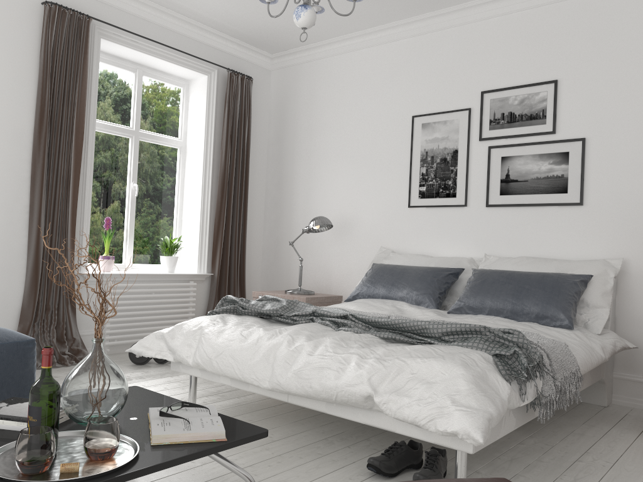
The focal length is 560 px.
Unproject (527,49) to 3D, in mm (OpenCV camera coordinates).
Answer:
(1588, -1477, 4300)

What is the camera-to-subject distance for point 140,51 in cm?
487

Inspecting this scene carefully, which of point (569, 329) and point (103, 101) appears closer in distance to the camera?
point (569, 329)

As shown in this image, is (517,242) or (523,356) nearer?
(523,356)

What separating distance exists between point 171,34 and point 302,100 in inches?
56.0

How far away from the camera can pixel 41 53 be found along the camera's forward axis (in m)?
4.15

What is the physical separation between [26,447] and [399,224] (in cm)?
387

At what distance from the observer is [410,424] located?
2218 mm

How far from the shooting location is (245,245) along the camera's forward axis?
18.7 ft

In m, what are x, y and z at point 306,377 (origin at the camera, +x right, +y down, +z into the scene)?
(-0.07, 0.60, 2.45)

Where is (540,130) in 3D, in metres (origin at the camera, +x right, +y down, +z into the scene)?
(1.65, -0.83, 4.20)

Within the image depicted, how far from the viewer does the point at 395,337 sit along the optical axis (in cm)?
270

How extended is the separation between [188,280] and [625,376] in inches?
144

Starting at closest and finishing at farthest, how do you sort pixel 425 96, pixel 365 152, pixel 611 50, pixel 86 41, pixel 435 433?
pixel 435 433 < pixel 611 50 < pixel 86 41 < pixel 425 96 < pixel 365 152

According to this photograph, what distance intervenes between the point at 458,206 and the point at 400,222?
571mm

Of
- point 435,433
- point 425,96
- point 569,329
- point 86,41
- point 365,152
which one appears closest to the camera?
point 435,433

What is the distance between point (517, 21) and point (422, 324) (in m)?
2.93

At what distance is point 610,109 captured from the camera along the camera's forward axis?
12.8ft

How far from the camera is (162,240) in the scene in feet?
17.9

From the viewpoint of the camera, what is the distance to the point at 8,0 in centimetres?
400

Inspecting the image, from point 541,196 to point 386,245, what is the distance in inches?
55.7

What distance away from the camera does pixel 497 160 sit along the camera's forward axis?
14.4 ft

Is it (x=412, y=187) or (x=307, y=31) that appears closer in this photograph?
(x=412, y=187)
